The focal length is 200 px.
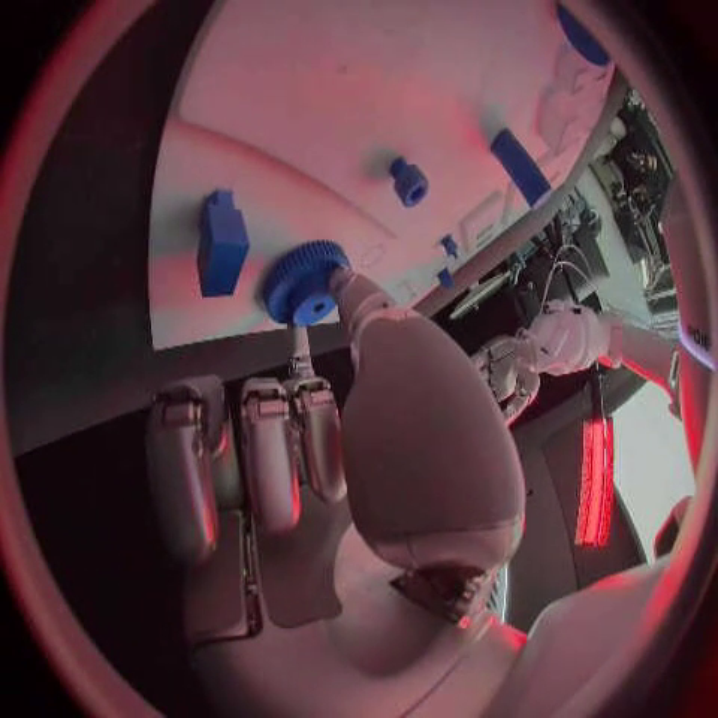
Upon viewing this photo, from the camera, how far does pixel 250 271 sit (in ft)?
0.321

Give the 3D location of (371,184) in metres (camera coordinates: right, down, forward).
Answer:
(0.008, -0.061, 0.075)

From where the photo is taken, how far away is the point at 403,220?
0.125m

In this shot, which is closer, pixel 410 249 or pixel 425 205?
pixel 425 205

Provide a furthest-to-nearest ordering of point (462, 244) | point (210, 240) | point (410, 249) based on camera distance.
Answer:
1. point (462, 244)
2. point (410, 249)
3. point (210, 240)

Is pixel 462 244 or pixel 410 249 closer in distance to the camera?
pixel 410 249

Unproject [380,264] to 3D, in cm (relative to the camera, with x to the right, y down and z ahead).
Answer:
(2.5, -7.0, 17.4)

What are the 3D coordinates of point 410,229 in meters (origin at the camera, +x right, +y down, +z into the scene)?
(0.045, -0.082, 0.143)

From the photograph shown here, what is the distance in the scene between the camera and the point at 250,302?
0.121 meters

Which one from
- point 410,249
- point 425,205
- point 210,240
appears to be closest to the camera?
point 210,240

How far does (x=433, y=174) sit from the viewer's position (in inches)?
3.38

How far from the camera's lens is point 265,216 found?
0.246ft

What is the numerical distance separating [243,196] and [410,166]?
68 millimetres

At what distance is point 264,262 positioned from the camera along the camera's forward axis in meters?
0.098

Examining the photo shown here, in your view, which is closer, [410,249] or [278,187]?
[278,187]

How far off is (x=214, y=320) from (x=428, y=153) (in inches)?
5.63

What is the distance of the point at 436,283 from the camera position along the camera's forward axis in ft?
1.087

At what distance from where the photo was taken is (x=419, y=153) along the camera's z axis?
0.069m

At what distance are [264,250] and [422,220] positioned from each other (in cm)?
11.9

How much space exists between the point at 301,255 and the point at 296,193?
3.1 centimetres

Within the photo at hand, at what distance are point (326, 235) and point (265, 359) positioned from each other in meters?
0.164

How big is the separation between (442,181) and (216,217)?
0.118m

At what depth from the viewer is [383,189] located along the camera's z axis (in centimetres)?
8.1
